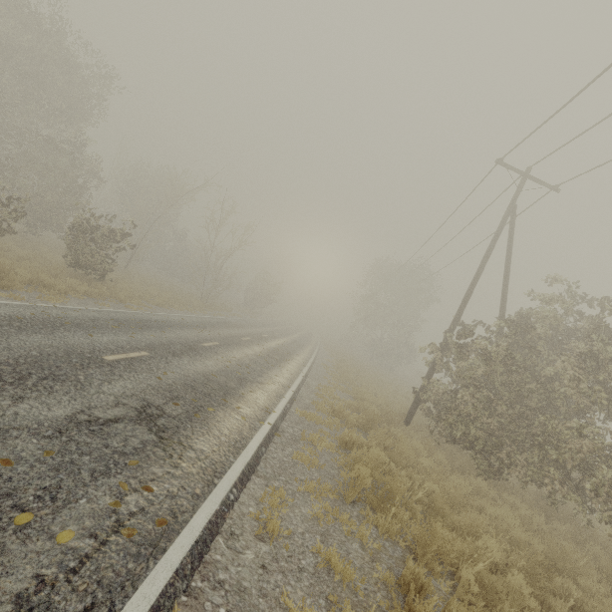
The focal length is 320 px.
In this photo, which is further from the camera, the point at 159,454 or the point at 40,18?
the point at 40,18

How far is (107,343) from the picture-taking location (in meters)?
7.67

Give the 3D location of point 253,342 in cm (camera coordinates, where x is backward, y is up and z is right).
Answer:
(-1716, -195, -283)

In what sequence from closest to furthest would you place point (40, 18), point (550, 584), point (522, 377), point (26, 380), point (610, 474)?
1. point (26, 380)
2. point (550, 584)
3. point (610, 474)
4. point (522, 377)
5. point (40, 18)

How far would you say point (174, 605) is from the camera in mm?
2750

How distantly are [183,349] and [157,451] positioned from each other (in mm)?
5804

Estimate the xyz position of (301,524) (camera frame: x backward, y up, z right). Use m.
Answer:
(-4.59, -3.12, -0.07)

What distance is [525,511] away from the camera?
807 cm

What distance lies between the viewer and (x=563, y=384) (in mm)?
10085

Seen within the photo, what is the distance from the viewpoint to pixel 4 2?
16.3m

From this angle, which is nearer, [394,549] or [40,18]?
[394,549]

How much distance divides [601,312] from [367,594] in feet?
40.4

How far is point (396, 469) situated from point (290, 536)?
413 cm

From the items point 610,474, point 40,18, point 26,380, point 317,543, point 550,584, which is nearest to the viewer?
point 317,543

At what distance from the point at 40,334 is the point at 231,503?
18.0 feet

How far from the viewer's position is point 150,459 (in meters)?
4.22

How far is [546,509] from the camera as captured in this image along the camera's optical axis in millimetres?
9318

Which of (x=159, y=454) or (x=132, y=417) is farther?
(x=132, y=417)

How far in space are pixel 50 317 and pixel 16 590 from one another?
7405 mm

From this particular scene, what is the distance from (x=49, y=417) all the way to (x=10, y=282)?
830 cm

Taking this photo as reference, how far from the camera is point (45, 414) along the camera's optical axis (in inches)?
163

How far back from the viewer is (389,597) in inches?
156
